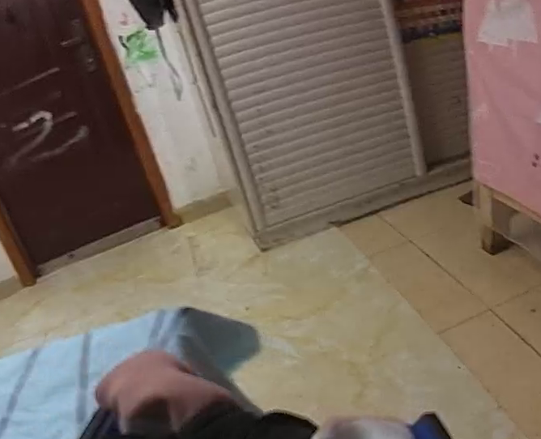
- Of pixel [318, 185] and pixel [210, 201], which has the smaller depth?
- Pixel [318, 185]
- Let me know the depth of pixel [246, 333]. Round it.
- Approx. 0.4 m
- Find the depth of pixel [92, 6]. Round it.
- Approx. 2.1 m
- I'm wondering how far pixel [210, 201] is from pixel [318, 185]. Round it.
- Approx. 0.7 m
